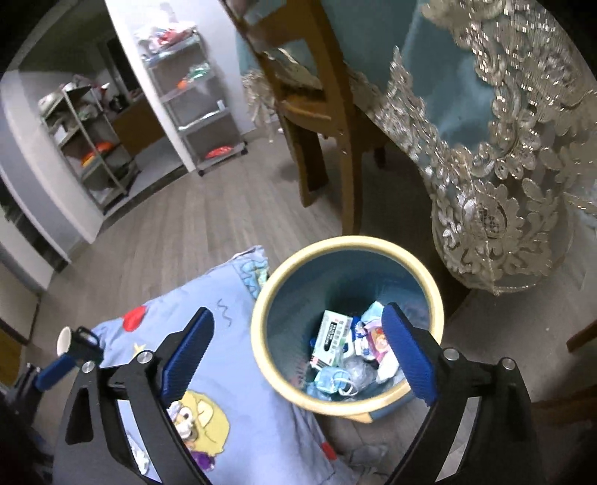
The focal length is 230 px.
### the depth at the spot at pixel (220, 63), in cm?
Looks like 100.4 cm.

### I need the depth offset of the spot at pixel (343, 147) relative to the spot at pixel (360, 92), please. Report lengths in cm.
Estimated 7.8 cm.

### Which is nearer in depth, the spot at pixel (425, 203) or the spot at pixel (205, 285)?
The spot at pixel (205, 285) is closest.

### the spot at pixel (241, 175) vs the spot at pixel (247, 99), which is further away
Farther: the spot at pixel (241, 175)

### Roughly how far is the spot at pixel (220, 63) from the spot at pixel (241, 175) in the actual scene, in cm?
Roughly 77.0 cm.

